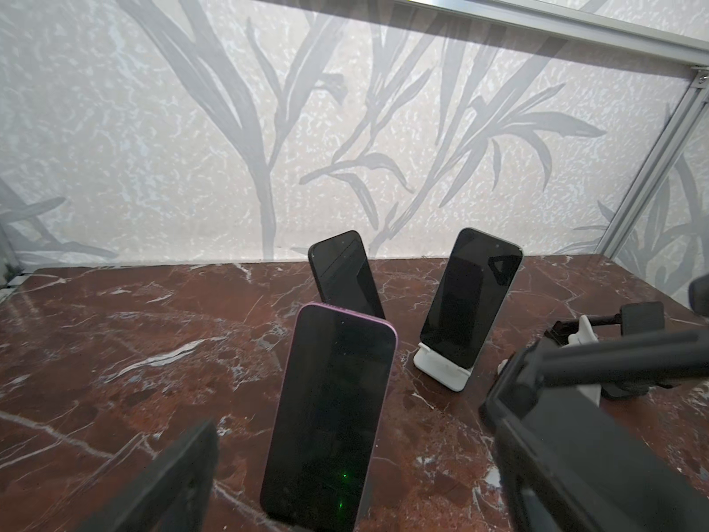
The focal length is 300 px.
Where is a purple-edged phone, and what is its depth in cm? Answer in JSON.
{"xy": [328, 415], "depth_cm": 20.3}
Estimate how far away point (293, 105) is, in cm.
45.4
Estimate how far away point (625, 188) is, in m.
0.689
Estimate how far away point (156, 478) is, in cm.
6.9
